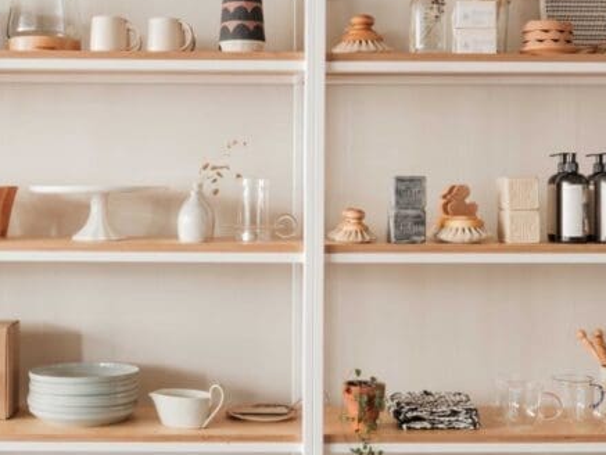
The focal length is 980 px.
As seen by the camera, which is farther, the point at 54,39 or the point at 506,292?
the point at 506,292

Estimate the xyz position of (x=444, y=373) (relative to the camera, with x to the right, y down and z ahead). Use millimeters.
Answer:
(389, 406, 2771)

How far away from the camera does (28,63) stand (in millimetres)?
2296

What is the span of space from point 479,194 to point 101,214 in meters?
1.04

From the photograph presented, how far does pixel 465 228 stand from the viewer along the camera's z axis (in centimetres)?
246

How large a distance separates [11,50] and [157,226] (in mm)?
627

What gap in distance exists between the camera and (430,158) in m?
2.73

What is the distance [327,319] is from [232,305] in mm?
267

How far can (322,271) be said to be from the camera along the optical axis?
2.32m

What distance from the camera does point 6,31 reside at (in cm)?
252

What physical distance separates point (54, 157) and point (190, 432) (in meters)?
0.84

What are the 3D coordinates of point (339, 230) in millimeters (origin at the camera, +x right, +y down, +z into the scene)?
(87, 8, 2450)

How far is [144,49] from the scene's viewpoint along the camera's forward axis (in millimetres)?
2543

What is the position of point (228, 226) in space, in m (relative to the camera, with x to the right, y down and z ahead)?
(-0.21, 0.00, 2.69)

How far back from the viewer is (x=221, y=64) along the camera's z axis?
7.72ft

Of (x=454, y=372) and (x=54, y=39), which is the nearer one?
(x=54, y=39)

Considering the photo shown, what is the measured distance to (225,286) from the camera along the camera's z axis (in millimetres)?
2707

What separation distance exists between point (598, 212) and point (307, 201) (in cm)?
75

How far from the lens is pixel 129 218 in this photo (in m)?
2.64

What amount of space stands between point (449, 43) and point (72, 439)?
4.64 ft
